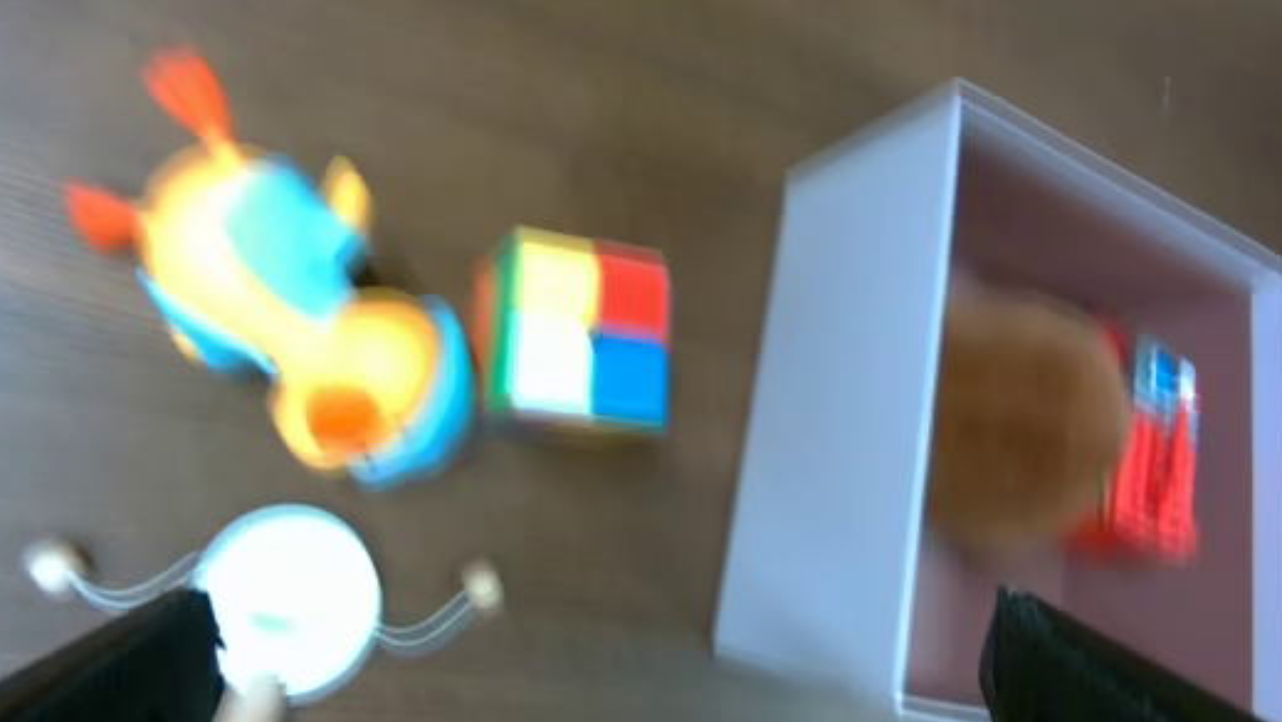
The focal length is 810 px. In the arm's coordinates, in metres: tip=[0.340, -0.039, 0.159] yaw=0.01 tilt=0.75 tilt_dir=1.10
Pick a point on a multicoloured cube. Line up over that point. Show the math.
Multicoloured cube: at (571, 293)
Spot straight below the gripper: (376, 547)
Offset right in the image ≈ 0.045 m
Offset up in the image ≈ 0.076 m
Image right, in the arm's axes = (cos(yaw), sin(yaw)) = (cos(0.01), sin(0.01)) = (1.000, 0.010)
Image up, in the arm's axes = (-sin(yaw), cos(yaw)) = (-0.010, 1.000)
Move = offset right · image right + offset up · image up = 0.045 · (1.000, 0.010) + 0.076 · (-0.010, 1.000) = (0.044, 0.076) m
Goal = tip + move = (0.340, -0.039) + (0.044, 0.076) = (0.384, 0.037) m
Distance to move = √(0.044² + 0.076²) = 0.088 m
Lined up before moving (within 0.02 m)? 0.088 ≥ 0.02, so no
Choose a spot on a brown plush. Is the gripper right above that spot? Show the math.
Brown plush: at (1033, 396)
Spot straight below the gripper: (376, 547)
Offset right in the image ≈ 0.204 m
Offset up in the image ≈ 0.052 m
Image right, in the arm's axes = (cos(yaw), sin(yaw)) = (cos(0.01), sin(0.01)) = (1.000, 0.010)
Image up, in the arm's axes = (-sin(yaw), cos(yaw)) = (-0.010, 1.000)
Move = offset right · image right + offset up · image up = 0.204 · (1.000, 0.010) + 0.052 · (-0.010, 1.000) = (0.203, 0.054) m
Goal = tip + move = (0.340, -0.039) + (0.203, 0.054) = (0.543, 0.015) m
Distance to move = √(0.203² + 0.054²) = 0.210 m
Lined up (within 0.02 m)? 0.210 ≥ 0.02, so no
